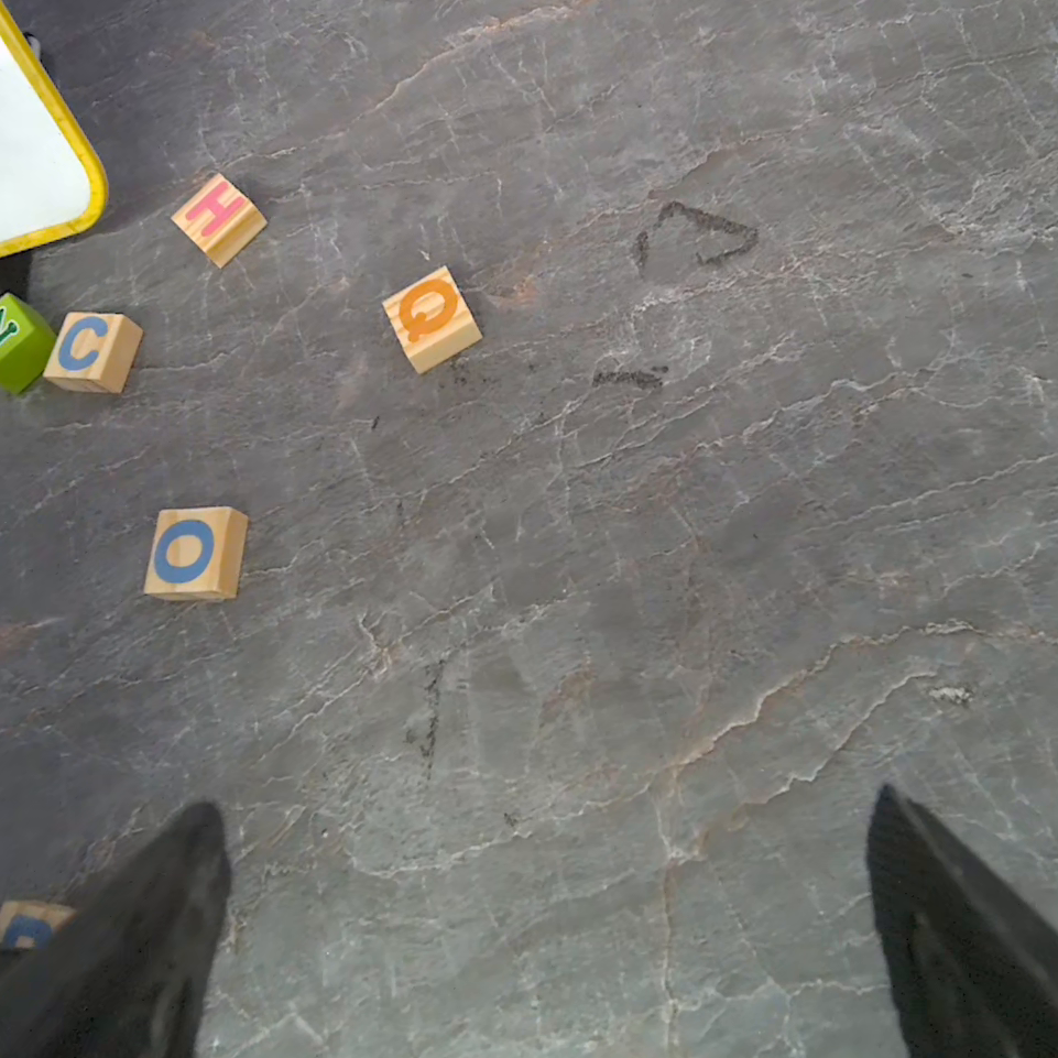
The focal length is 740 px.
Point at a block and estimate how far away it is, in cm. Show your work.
Location: (198, 547)
Endpoints: (153, 547), (241, 560)
Span in the image = sqrt((241 - 153)**2 + (560 - 547)**2) = 89 px
True span ~ 3.3 cm
Depth = focal length * true span / span in the image = 740 * 3.3 / 89 = 27.4 cm
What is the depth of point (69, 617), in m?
0.291
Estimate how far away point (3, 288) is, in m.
0.345
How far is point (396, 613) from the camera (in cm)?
26.8
